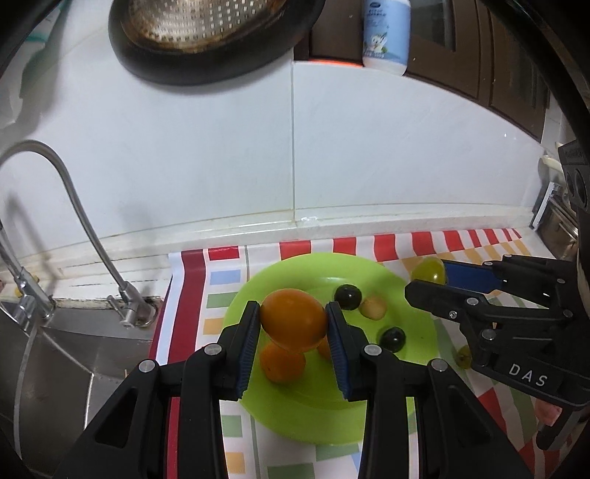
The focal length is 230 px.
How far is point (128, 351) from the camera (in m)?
0.211
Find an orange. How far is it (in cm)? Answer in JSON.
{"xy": [294, 318], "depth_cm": 10.4}
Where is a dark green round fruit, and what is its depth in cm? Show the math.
Pixel: (349, 296)
Opposite edges: (334, 295), (362, 298)
Apparent size = sqrt((362 - 334)**2 + (298 - 295)**2) = 28 px
True size ~ 3.0 cm
Distance from the camera = focal length * true size / apparent size = 230 * 3.0 / 28 = 24.6 cm
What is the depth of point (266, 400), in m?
0.158
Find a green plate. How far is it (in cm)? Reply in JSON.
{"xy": [308, 409], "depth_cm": 15.5}
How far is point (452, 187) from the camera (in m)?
0.300
